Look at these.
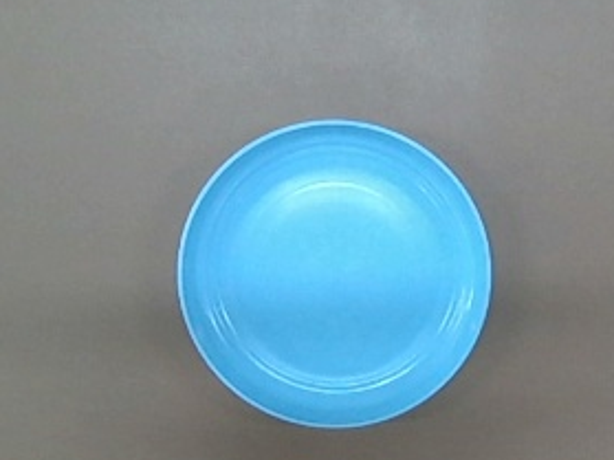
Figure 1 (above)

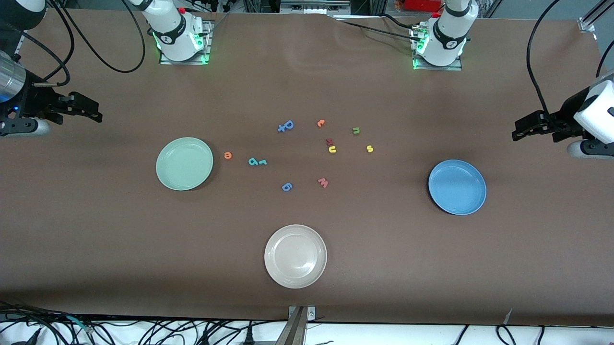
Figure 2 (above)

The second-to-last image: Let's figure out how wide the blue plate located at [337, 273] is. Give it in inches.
7.8 inches.
